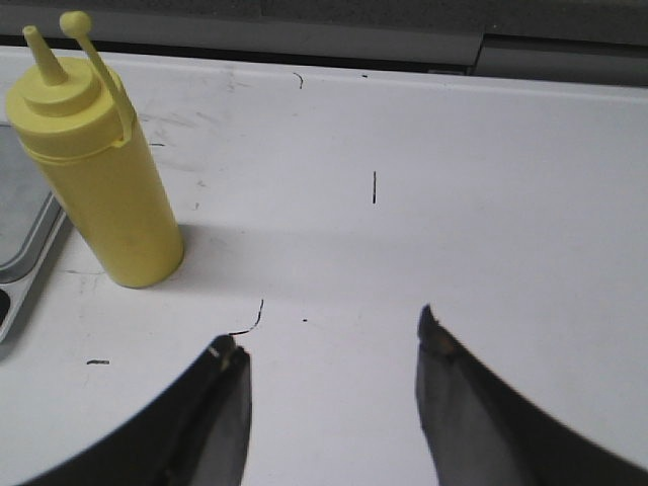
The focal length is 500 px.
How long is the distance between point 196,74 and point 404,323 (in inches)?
13.44

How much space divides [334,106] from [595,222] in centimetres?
26.3

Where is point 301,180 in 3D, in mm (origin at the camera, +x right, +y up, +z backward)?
(-18, 46, -451)

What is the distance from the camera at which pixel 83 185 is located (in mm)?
283

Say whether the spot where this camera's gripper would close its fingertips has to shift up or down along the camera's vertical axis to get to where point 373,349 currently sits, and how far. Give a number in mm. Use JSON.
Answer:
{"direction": "down", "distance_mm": 54}

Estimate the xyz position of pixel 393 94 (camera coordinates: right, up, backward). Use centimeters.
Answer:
(7.5, 14.2, -51.9)

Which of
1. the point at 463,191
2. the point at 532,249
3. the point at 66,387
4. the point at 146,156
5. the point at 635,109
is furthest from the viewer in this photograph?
the point at 635,109

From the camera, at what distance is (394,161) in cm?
46.7

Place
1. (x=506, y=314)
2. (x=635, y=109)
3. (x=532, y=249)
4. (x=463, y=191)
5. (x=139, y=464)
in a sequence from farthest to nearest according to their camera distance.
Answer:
(x=635, y=109)
(x=463, y=191)
(x=532, y=249)
(x=506, y=314)
(x=139, y=464)

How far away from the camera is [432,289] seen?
1.282 feet

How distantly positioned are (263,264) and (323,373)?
0.10 metres

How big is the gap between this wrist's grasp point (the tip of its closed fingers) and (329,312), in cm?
26.2

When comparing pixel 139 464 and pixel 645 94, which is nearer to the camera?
pixel 139 464

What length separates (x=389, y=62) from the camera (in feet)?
1.78

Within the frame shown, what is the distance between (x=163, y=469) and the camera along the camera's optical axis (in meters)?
0.06

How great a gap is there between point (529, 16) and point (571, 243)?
21.8 cm

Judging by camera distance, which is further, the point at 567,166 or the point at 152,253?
the point at 567,166

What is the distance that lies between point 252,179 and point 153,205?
133 mm

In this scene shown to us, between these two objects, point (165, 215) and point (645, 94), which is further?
point (645, 94)

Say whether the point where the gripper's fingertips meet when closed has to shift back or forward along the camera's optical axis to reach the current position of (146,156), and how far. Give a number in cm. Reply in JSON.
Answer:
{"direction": "forward", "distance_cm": 18.7}

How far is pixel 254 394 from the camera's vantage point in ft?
1.12

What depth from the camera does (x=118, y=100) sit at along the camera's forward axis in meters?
0.26

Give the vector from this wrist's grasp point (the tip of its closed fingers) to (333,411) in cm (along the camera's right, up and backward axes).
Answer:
(0.5, -8.9, -21.9)

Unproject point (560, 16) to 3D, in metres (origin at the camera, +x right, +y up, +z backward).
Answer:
(0.222, 0.199, -0.467)

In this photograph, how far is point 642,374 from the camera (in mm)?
353

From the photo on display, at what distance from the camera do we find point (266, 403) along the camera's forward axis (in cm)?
33.8

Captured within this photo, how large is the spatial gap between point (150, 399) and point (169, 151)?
0.23 metres
